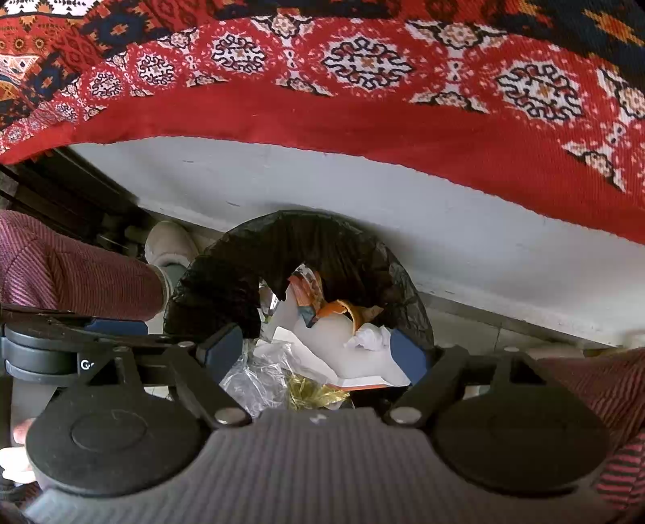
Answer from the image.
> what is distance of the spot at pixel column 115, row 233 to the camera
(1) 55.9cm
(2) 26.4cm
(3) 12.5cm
(1)
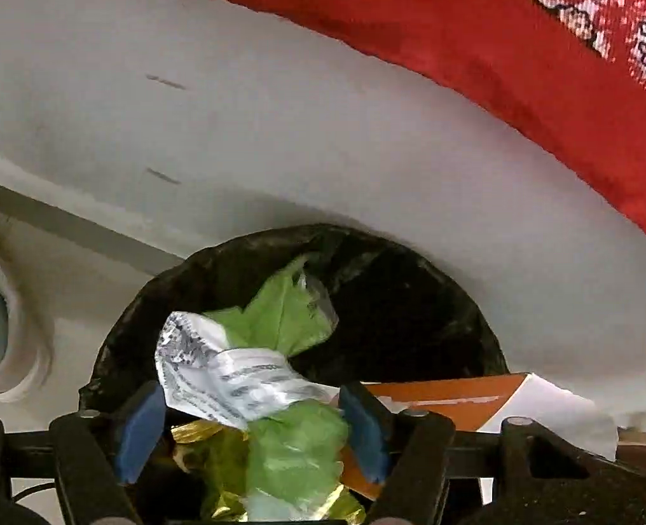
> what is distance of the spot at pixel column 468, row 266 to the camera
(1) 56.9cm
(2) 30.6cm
(2)
